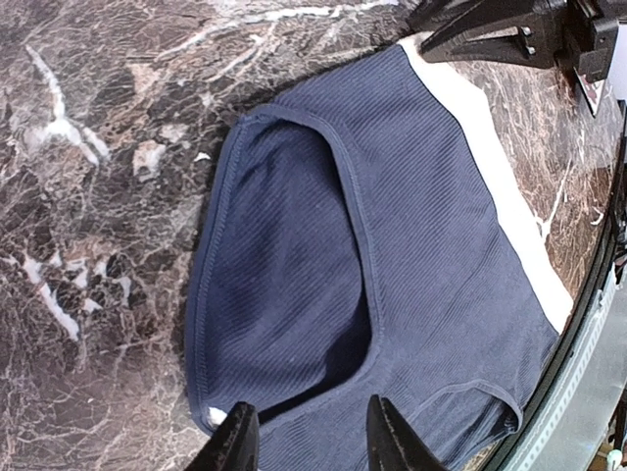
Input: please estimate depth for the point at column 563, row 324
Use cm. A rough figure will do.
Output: About 25 cm.
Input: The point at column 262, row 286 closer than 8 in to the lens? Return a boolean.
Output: True
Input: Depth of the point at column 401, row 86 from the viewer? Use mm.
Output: About 161 mm.
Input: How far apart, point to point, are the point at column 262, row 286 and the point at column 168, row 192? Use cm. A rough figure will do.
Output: About 5 cm.
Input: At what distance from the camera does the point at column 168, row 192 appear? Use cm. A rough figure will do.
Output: About 13 cm.
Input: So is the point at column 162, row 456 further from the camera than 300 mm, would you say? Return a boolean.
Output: False
